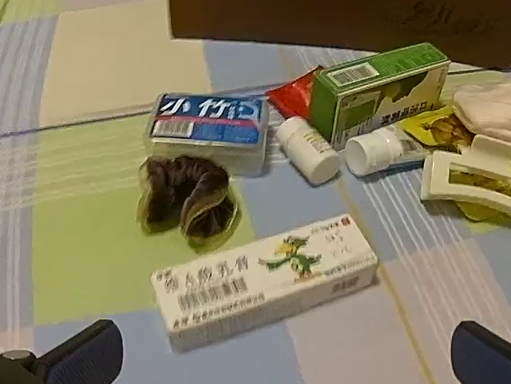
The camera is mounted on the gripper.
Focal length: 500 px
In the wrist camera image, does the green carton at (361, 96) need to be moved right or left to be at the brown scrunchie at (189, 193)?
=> Left
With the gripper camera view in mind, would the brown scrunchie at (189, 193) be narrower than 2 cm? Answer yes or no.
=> No
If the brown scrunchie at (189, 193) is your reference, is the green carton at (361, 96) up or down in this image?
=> Up
